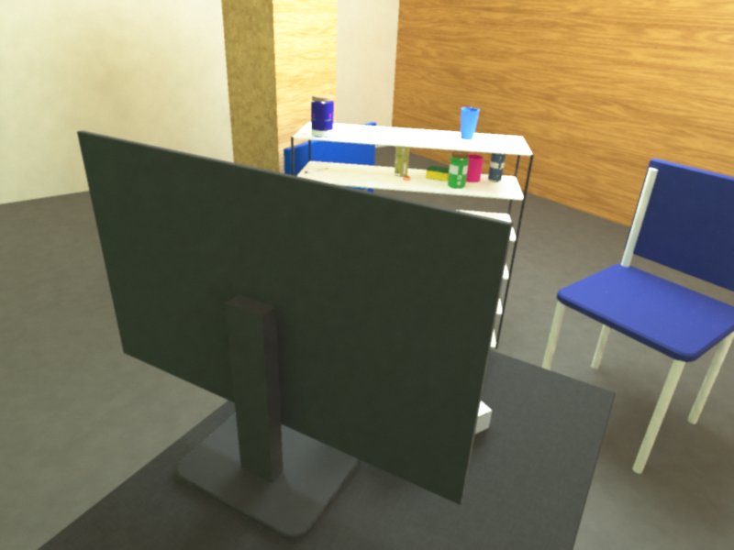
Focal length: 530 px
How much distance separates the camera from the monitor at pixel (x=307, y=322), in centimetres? 60.4 centimetres
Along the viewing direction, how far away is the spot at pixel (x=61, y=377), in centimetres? 194.7 centimetres
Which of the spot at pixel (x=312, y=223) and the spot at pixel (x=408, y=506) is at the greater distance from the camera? the spot at pixel (x=408, y=506)
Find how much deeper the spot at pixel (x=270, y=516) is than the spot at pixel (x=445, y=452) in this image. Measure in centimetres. 9.6 centimetres
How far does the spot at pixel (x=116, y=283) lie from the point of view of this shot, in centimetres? 76.2 centimetres
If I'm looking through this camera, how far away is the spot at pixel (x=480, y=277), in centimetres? 47.6 centimetres
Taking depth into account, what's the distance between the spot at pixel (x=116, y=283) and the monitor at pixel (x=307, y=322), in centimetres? 33.7 centimetres
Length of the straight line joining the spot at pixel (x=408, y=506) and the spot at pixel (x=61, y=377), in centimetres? 171.2 centimetres
